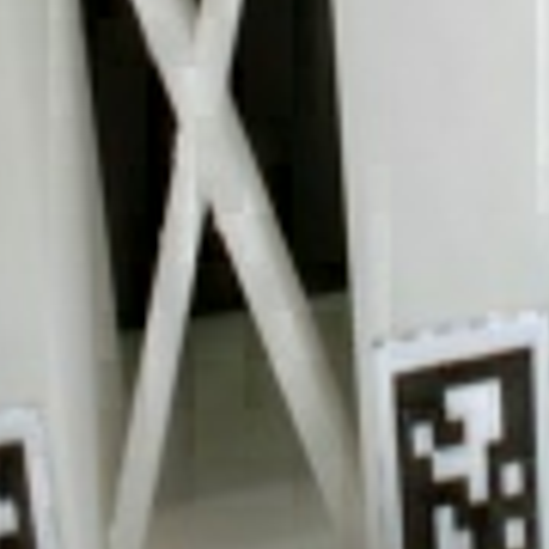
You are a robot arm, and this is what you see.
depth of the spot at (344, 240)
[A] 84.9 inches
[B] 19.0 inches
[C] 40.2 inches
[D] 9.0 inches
D
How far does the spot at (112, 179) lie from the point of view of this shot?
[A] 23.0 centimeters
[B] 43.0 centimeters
A
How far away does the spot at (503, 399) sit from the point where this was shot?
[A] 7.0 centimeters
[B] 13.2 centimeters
B
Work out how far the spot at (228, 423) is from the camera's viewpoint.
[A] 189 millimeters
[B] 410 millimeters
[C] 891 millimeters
A
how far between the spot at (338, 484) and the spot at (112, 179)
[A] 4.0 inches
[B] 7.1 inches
A
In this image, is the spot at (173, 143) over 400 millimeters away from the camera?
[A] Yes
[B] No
B
